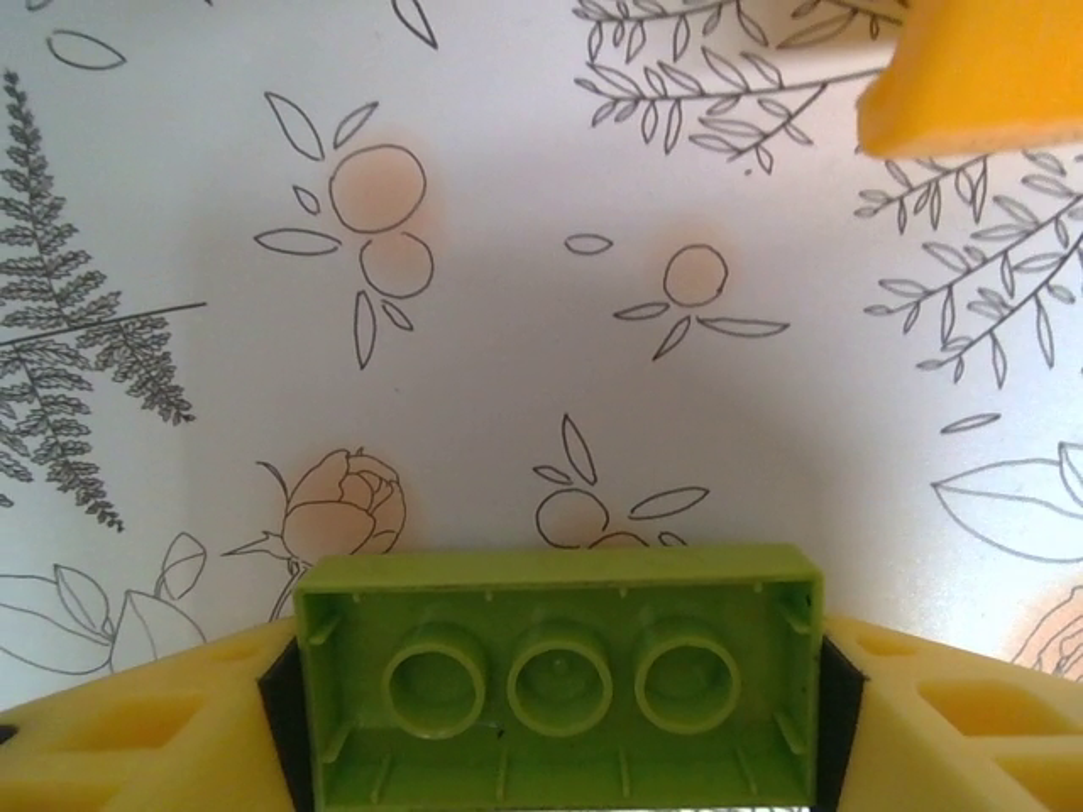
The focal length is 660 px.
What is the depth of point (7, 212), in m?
0.088
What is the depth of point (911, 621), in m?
0.093
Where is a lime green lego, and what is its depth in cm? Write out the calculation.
Pixel: (615, 677)
Endpoints: (306, 682), (817, 674)
Apparent size = sqrt((817 - 306)^2 + (682 - 674)^2) = 511 px
Physical size: about 6.5 cm
Depth = focal length * physical size / apparent size = 660 * 6.5 / 511 = 8.4 cm
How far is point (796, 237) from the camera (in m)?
0.085
